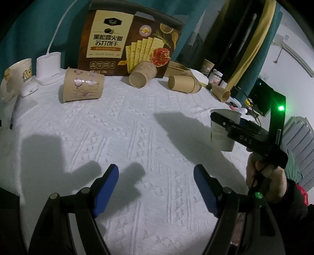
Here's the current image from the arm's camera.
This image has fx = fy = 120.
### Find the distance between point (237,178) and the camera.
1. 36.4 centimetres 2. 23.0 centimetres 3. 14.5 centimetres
2. 23.0 centimetres

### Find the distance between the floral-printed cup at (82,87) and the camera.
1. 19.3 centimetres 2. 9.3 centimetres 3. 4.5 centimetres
1. 19.3 centimetres

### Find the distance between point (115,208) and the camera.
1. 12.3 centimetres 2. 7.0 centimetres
1. 12.3 centimetres

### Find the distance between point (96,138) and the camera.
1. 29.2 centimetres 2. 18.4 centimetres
2. 18.4 centimetres

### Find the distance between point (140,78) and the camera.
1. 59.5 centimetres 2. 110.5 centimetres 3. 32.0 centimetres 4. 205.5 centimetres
3. 32.0 centimetres

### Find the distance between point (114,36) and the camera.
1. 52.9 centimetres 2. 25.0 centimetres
2. 25.0 centimetres

